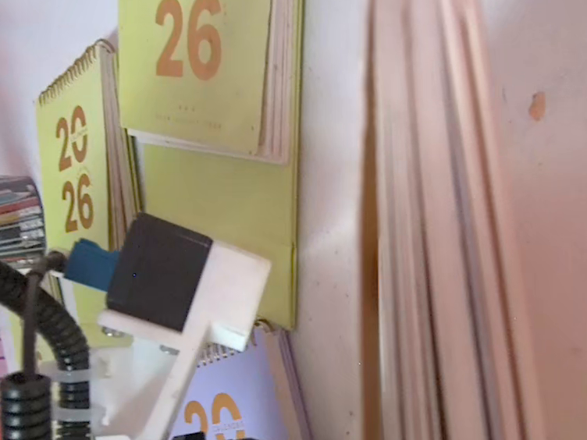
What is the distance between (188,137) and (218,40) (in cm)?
5.3

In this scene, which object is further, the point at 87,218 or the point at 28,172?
the point at 28,172

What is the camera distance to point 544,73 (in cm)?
15.8

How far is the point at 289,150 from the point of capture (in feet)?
0.853

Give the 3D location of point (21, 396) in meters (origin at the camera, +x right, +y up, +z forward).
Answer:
(-0.066, -0.042, 0.143)

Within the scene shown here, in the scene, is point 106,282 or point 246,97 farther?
point 246,97

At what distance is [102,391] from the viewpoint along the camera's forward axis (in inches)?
7.37

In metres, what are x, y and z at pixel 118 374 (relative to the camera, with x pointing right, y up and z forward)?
(-0.057, -0.049, 0.187)

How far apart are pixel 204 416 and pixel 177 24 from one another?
0.204 metres

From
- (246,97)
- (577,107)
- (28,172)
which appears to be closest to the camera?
(577,107)

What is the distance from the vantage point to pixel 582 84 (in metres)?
0.148

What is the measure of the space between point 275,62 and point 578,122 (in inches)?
5.47

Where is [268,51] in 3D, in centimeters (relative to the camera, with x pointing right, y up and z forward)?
(-0.8, 6.6, 25.0)

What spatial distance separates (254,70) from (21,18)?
1.284 feet

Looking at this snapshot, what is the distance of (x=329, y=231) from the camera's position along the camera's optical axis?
0.244 metres

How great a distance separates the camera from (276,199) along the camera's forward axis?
271 mm

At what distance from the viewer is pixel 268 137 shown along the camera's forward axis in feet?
0.836

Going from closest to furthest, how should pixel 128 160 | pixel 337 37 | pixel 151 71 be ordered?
pixel 337 37 → pixel 151 71 → pixel 128 160

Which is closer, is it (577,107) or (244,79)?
(577,107)

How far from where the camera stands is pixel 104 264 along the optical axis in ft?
0.625

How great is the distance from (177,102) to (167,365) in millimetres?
173

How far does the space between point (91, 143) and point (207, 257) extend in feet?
0.855

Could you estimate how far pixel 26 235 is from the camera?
571 mm
